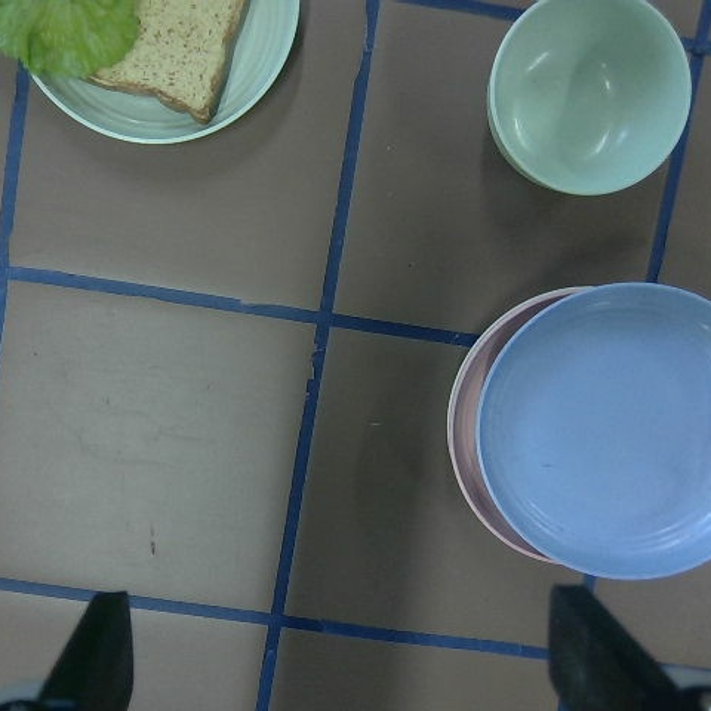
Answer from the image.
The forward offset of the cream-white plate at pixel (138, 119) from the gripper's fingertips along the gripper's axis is 35.7 centimeters.
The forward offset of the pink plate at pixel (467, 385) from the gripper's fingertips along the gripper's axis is 34.7 centimeters.
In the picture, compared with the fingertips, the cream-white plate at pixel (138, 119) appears higher.
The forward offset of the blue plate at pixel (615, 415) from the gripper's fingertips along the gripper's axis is 31.5 centimeters.
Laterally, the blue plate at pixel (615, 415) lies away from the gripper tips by 21.5 centimeters right.
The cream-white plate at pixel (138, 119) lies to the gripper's left.
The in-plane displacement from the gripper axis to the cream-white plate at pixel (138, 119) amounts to 11.9 centimeters left and 19.0 centimeters up.
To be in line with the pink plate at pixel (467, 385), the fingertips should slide 12.1 centimeters right.
